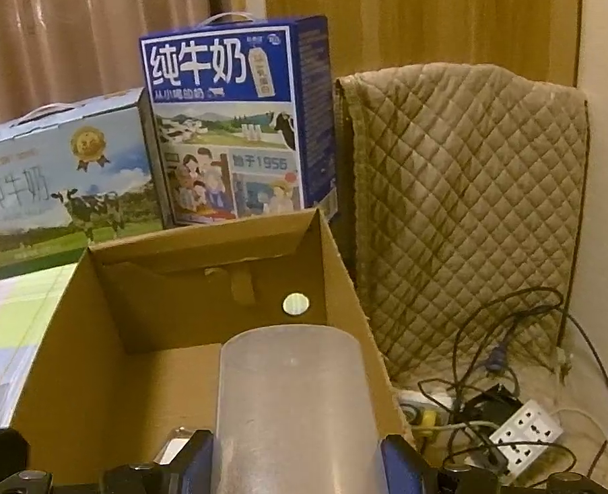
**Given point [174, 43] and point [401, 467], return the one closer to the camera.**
point [401, 467]

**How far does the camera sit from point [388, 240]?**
roughly 72.6 cm

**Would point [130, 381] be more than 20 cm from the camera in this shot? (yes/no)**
yes

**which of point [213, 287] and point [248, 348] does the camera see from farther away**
point [213, 287]

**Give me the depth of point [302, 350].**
roughly 13.9 cm

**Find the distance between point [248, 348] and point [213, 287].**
roughly 31.2 cm

